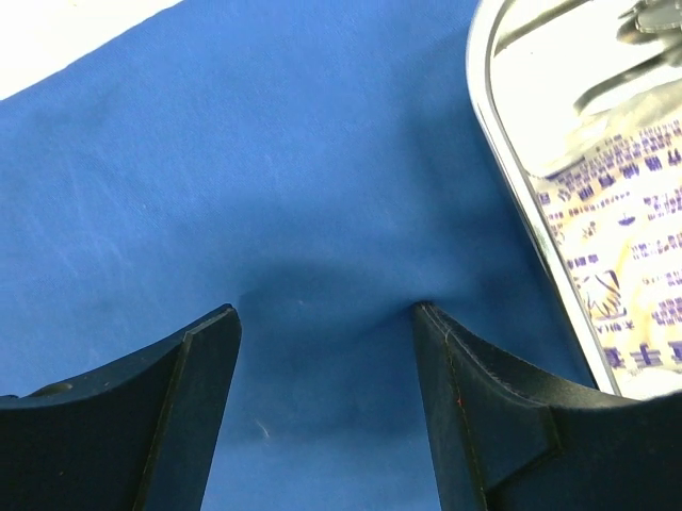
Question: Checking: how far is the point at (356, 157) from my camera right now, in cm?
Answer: 14.5

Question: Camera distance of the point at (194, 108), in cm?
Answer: 15.2

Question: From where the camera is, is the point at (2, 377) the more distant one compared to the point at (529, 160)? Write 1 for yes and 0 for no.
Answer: 1

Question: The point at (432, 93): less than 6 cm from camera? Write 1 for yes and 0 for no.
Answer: 0

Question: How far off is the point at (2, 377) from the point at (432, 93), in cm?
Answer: 21.3

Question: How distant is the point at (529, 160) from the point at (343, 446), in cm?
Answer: 12.3

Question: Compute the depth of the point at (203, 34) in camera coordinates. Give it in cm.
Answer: 14.8

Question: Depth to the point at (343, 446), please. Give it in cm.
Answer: 16.1

